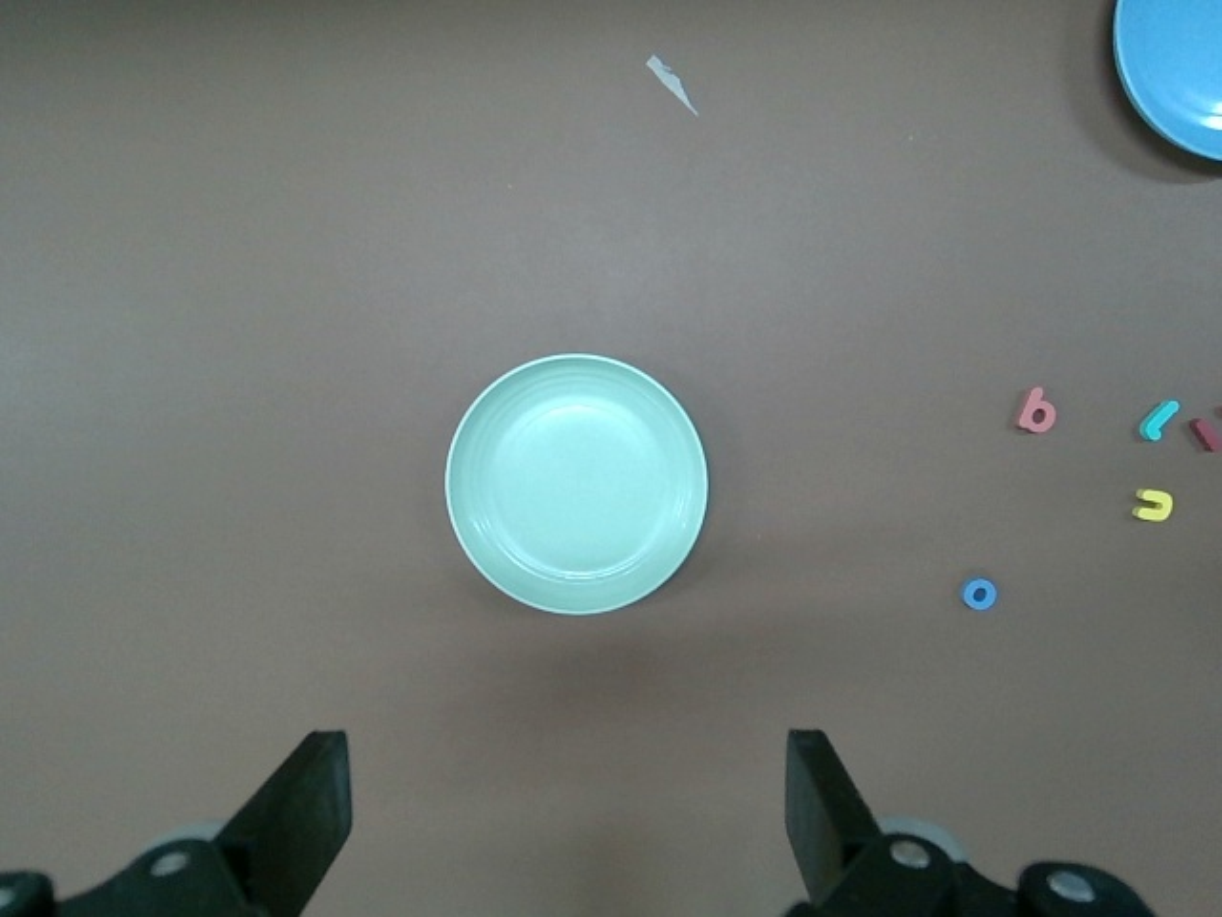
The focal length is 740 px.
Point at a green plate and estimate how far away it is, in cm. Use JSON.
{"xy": [575, 469], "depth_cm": 57.6}
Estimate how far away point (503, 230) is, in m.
0.563
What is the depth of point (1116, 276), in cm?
55.4
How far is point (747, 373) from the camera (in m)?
0.570
